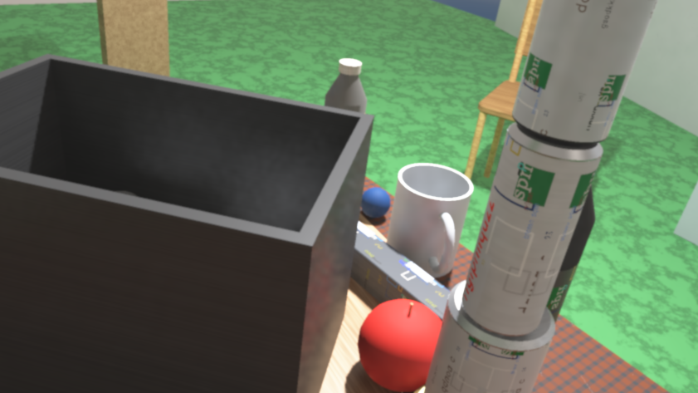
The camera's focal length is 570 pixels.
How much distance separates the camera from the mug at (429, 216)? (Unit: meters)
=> About 0.616 meters.
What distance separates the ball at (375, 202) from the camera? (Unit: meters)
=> About 0.732 meters.
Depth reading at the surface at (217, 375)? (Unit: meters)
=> About 0.366 meters.
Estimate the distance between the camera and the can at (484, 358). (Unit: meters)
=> About 0.377 meters.
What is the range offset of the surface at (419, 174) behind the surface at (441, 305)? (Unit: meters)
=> About 0.123 meters.
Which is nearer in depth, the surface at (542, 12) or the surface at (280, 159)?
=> The surface at (542, 12).
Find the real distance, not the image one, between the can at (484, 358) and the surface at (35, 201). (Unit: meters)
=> About 0.292 meters.
